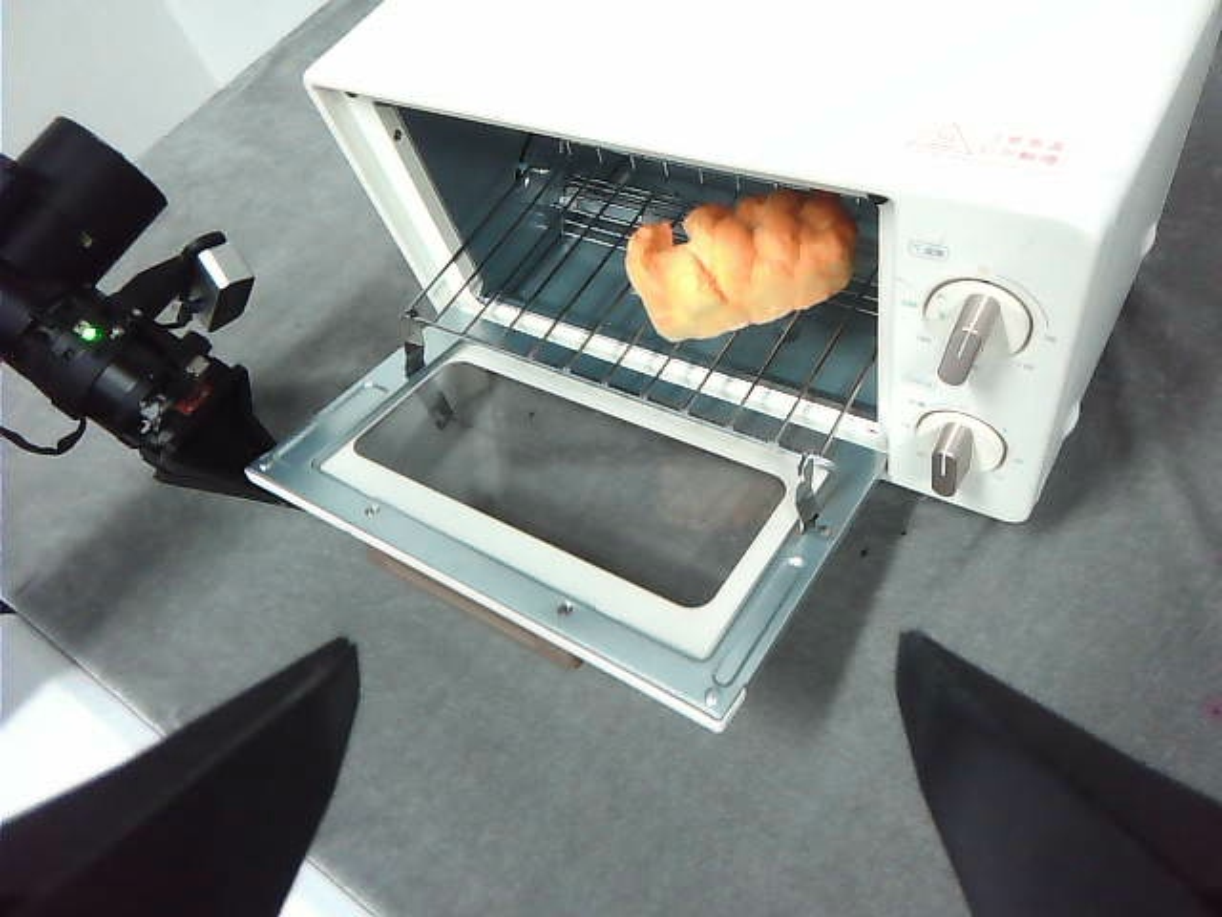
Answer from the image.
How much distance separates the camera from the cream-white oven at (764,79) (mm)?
It's about 332 millimetres away.
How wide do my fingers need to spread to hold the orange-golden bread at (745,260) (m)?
0.056 metres
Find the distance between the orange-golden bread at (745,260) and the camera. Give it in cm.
Roughly 38.7 centimetres from the viewpoint.
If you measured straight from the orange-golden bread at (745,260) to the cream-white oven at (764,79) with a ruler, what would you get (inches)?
About 3.1 inches, straight-line.
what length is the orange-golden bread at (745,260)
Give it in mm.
I'd guess 105 millimetres.
